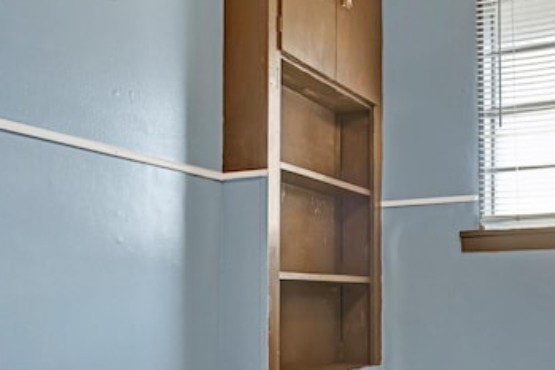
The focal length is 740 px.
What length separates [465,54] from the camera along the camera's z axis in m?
2.66

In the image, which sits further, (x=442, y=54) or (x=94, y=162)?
(x=442, y=54)

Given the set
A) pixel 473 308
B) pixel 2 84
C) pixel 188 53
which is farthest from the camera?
pixel 473 308

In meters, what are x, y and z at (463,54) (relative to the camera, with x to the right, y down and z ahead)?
(0.66, -0.46, 2.66)

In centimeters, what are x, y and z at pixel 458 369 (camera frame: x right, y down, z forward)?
(63, 64, 251)

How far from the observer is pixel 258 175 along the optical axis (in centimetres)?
210

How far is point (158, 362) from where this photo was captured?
191 cm

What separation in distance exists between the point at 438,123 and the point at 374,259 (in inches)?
21.3

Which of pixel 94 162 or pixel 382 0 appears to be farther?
pixel 382 0

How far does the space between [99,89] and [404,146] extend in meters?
1.28

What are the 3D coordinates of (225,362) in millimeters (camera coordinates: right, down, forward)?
(-148, 502, 2074)

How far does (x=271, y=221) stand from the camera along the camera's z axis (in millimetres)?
2081

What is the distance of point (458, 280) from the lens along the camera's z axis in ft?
8.38

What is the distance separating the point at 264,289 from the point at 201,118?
0.52 metres

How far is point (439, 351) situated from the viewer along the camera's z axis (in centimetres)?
256

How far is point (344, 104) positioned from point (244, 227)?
80cm

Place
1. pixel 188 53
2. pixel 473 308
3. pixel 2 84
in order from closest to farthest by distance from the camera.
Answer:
pixel 2 84 < pixel 188 53 < pixel 473 308

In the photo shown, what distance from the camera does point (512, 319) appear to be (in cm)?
245

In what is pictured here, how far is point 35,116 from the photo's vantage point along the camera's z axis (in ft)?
5.39

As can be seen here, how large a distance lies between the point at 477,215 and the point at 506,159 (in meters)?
0.21

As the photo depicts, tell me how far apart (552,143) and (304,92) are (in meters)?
0.85

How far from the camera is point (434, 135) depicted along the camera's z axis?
2.67 metres

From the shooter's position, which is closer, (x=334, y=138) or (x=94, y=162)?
(x=94, y=162)
